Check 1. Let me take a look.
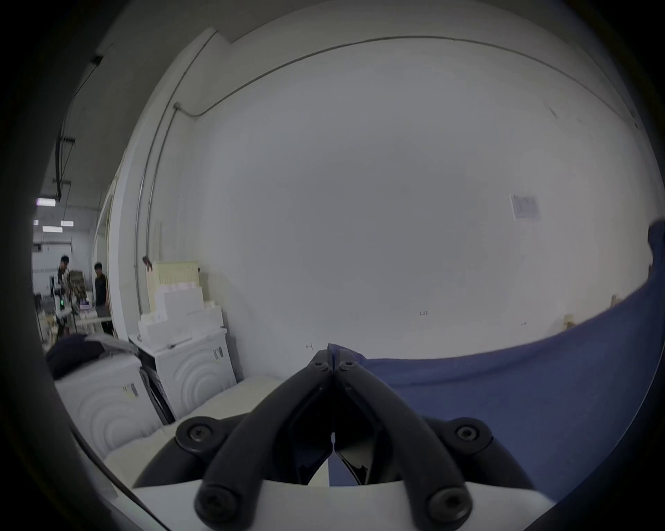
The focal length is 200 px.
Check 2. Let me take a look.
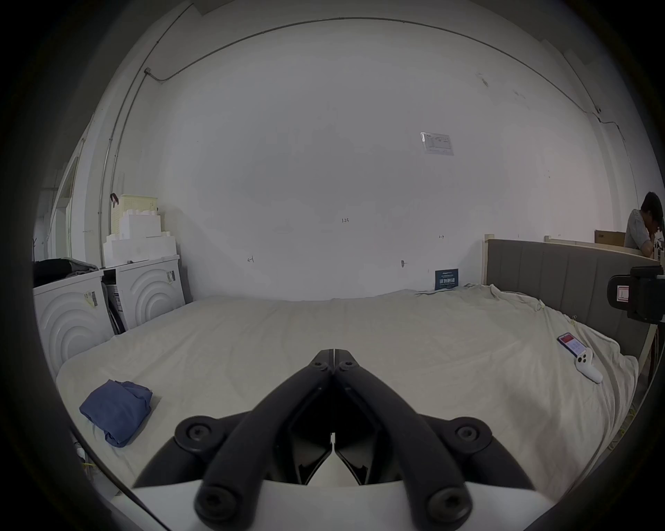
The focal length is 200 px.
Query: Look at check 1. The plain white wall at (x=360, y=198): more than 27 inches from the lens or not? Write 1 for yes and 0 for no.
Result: 1
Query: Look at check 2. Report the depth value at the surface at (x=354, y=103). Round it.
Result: 40 inches
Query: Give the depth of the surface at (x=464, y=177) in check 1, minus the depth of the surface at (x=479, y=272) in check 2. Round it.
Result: -11 inches
